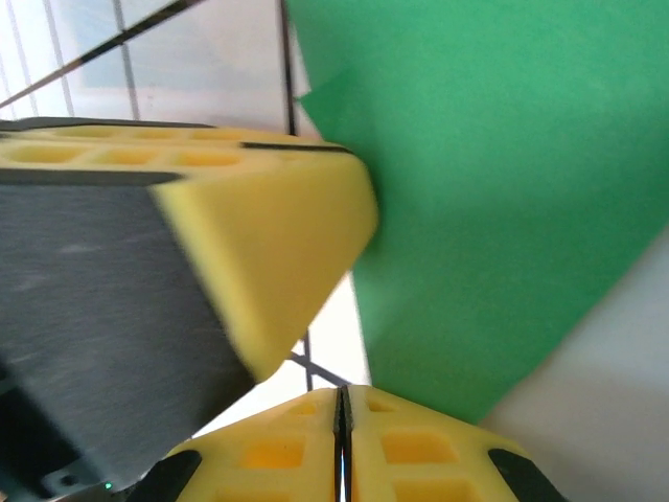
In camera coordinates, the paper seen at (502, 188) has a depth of 6.4 centimeters.
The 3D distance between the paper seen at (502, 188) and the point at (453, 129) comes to 1.3 centimeters.
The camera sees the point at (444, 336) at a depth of 7.9 centimeters.
